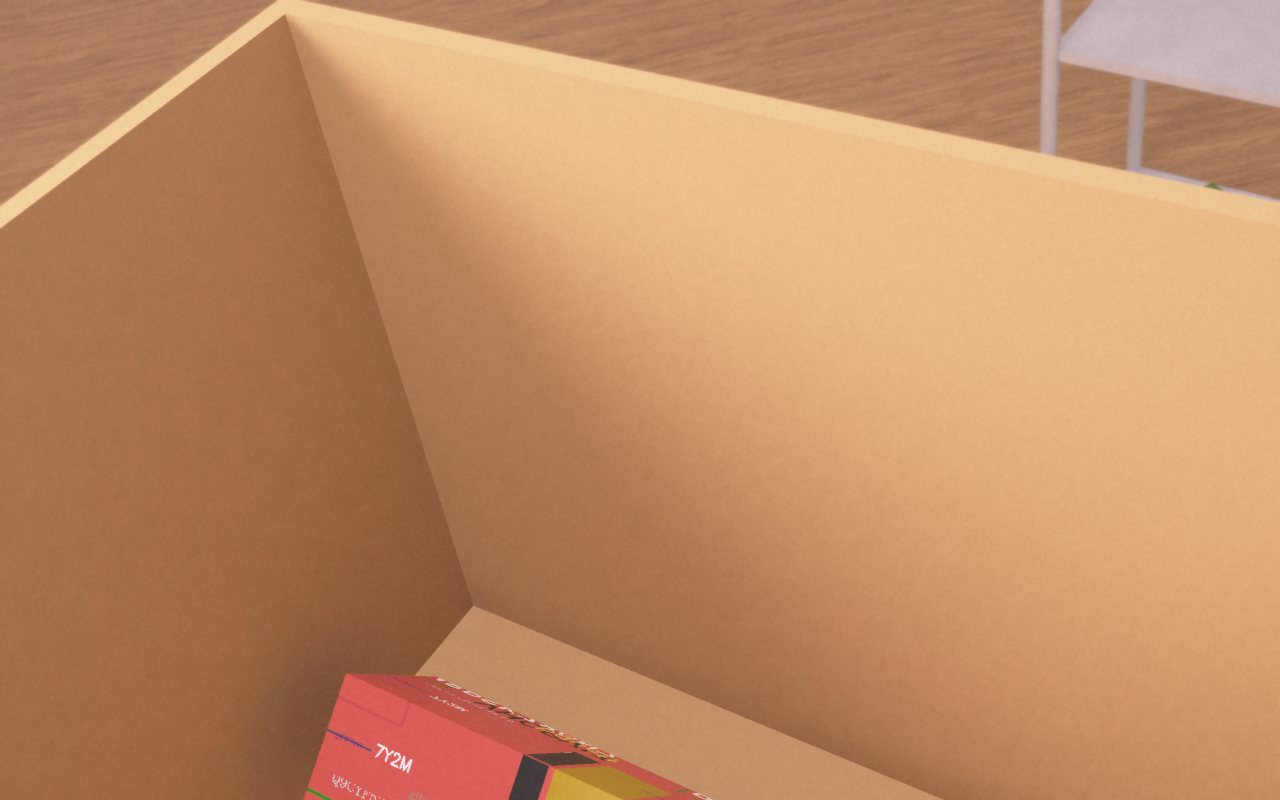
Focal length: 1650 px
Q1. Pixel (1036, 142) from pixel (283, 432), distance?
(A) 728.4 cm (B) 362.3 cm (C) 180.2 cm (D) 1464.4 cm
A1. C

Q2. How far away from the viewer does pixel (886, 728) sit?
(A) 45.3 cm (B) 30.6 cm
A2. A

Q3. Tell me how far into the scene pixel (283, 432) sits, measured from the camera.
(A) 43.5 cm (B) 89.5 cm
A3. A

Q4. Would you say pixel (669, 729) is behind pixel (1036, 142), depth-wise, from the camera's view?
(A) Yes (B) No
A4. B

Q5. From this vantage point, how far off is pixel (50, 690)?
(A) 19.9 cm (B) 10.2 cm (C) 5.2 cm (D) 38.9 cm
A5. D

